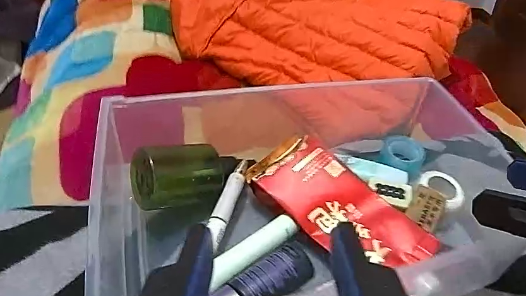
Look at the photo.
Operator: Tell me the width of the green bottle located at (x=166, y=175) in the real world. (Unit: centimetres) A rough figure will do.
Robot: roughly 4 centimetres
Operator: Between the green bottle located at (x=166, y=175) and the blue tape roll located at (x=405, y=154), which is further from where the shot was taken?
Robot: the blue tape roll
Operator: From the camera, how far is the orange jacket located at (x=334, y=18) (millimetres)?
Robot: roughly 562 millimetres
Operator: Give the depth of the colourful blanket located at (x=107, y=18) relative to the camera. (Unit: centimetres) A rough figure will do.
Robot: roughly 63 centimetres
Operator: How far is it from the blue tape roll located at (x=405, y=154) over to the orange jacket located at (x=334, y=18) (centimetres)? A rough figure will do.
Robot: roughly 31 centimetres
